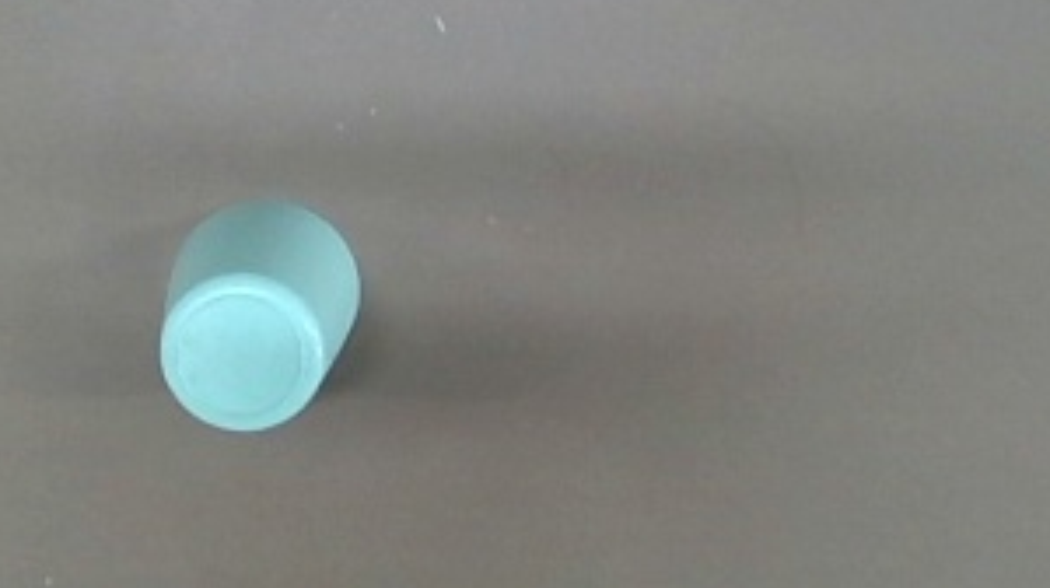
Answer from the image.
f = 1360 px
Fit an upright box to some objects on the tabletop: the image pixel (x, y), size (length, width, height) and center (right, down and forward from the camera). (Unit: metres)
- light blue cup: [264, 299], [0.067, 0.064, 0.086], [-0.094, 0.003, 0.495] m

